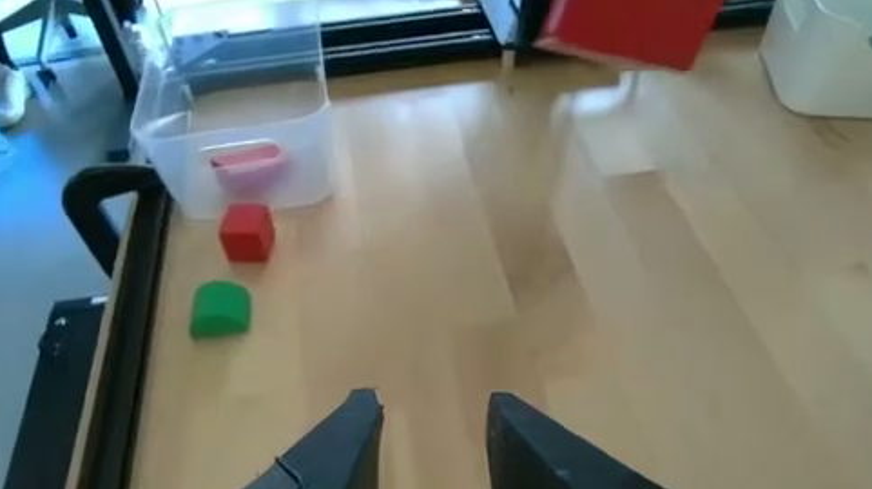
Query: From the fingertips, how would one move along the gripper's axes to arrive at the held block located at <633, 20>?
[1] right by 4 cm, then up by 7 cm, then forward by 4 cm [2] right by 4 cm, then down by 7 cm, then forward by 4 cm [3] left by 4 cm, then up by 7 cm, then forward by 4 cm [4] left by 4 cm, then down by 7 cm, then forward by 4 cm
Result: 1
